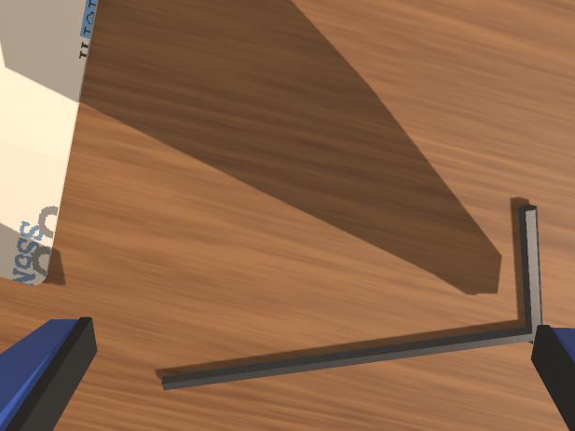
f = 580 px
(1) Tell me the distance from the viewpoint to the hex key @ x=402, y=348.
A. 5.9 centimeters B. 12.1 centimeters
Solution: B
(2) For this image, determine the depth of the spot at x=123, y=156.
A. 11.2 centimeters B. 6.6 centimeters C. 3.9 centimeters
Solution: A
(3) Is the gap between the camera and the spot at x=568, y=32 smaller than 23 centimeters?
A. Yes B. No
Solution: A
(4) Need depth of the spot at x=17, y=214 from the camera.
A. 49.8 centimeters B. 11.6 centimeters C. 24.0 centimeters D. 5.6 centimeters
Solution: B
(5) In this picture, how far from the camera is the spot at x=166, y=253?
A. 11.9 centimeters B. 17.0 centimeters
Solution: A
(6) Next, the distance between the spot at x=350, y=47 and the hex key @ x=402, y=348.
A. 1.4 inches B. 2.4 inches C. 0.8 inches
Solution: B
